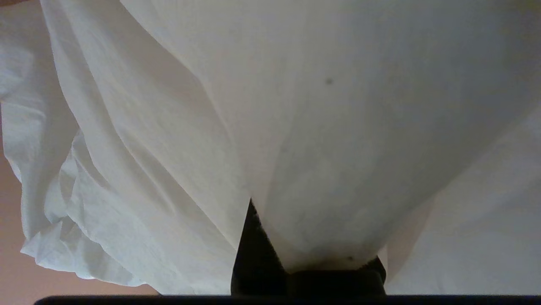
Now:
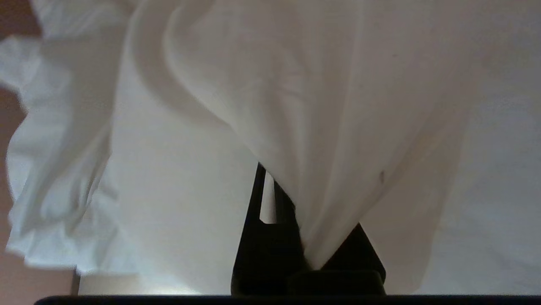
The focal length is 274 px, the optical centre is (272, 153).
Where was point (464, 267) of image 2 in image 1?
out of view
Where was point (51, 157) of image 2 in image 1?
[35, 157]
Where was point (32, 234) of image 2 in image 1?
[38, 238]
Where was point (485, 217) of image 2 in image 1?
out of view
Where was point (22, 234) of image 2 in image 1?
[31, 237]
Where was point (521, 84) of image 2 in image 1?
out of view
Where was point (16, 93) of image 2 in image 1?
out of view
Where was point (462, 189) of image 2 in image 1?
out of view
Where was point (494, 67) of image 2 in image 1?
out of view
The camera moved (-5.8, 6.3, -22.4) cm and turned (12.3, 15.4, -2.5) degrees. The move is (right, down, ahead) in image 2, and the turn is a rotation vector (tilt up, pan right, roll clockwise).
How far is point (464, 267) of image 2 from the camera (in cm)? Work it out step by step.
In image 1: out of view, so can't triangulate
Estimated depth ≈ 34.4 cm
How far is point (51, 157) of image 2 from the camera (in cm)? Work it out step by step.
In image 1: (35, 157)
Lens distortion: small
With the camera's turn undone = (35, 157) rotated by (-12.3, -15.4, 2.5) degrees = (-150, 213)
Parallax in x = -150 - 51 = -201 px
Pixels from centre = -150 - 272 = -422 px
Depth = (focal length × move right - pixels from centre × move ahead) / parallax = (274 × (-5.8) - (-422) × (-22.4)) / (-201) = (-1589.2 - 9452.8) / (-201) = -11042 / (-201) = 54.9 cm
